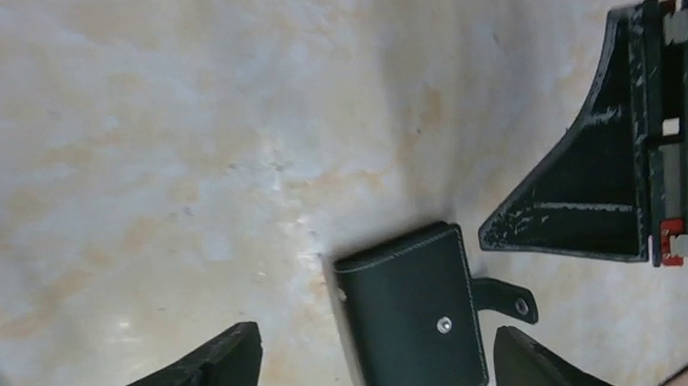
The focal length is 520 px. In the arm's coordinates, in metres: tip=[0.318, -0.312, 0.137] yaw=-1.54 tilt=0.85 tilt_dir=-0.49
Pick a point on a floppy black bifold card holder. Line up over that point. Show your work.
Floppy black bifold card holder: at (412, 296)
Where the gripper would land: (253, 279)
Error right in the picture ≈ 0.080 m
Error up in the picture ≈ -0.013 m
Picture right, in the arm's axes = (cos(yaw), sin(yaw)) = (cos(-1.54), sin(-1.54)) = (0.031, -1.000)
Picture up, in the arm's axes = (-sin(yaw), cos(yaw)) = (1.000, 0.031)
Move = error right · picture right + error up · picture up = 0.080 · (0.031, -1.000) + (-0.013) · (1.000, 0.031) = (-0.011, -0.080) m
Target = tip + move = (0.318, -0.312) + (-0.011, -0.080) = (0.307, -0.392) m
Length of the move = √((-0.011)² + (-0.080)²) = 0.081 m
Lined up already (within 0.02 m)? 0.081 ≥ 0.02, so no
